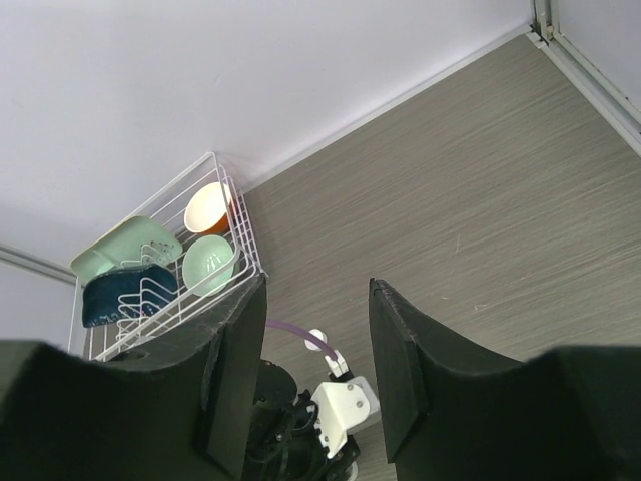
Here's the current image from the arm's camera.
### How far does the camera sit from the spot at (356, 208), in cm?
66.9 cm

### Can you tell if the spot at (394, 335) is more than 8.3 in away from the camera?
Nope

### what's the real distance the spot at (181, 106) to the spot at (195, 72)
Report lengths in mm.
74 mm

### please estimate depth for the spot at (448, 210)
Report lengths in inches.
22.8 in

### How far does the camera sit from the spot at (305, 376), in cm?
58.4 cm

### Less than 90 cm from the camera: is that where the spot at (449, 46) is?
Yep

